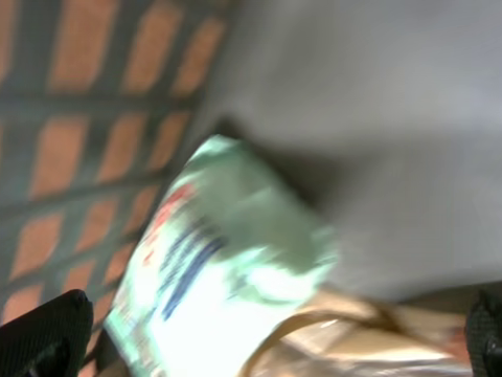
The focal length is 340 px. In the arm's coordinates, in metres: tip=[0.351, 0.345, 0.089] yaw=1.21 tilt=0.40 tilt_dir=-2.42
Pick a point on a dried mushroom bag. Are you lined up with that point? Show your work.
Dried mushroom bag: at (232, 261)
Where the gripper would land: (319, 230)
Error right in the image ≈ -0.026 m
Error up in the image ≈ -0.003 m
Image right, in the arm's axes = (cos(yaw), sin(yaw)) = (cos(1.21), sin(1.21)) = (0.353, 0.936)
Image up, in the arm's axes = (-sin(yaw), cos(yaw)) = (-0.936, 0.353)
Move = error right * image right + error up * image up = -0.026 * (0.353, 0.936) + (-0.003) * (-0.936, 0.353) = (-0.006, -0.025) m
New position = tip + move = (0.351, 0.345) + (-0.006, -0.025) = (0.345, 0.320) m
Length of the move = sqrt((-0.006)^2 + (-0.025)^2) = 0.026 m
Lined up (within 0.02 m)? 0.026 >= 0.02, so no
